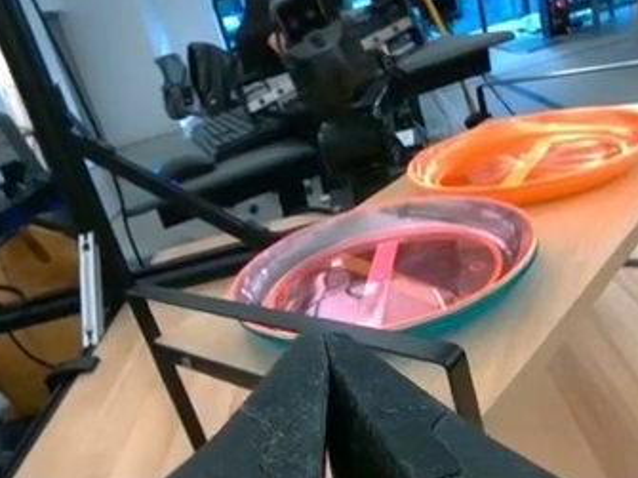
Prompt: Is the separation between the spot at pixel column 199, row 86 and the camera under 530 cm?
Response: Yes.

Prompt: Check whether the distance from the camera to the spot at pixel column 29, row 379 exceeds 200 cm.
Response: No.

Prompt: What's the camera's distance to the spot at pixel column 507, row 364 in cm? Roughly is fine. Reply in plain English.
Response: The camera is separated from the spot at pixel column 507, row 364 by 25 cm.

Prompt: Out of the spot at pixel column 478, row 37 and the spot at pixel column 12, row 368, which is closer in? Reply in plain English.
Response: Checking the spot at pixel column 478, row 37 against the spot at pixel column 12, row 368, the one with less depth is the spot at pixel column 12, row 368.

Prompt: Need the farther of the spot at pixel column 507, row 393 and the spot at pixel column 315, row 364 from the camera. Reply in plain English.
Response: Of the spot at pixel column 507, row 393 and the spot at pixel column 315, row 364, the one farther from the camera is the spot at pixel column 507, row 393.

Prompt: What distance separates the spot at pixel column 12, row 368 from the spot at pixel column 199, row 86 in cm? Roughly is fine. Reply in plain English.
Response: The distance separating the spot at pixel column 12, row 368 and the spot at pixel column 199, row 86 is roughly 285 cm.

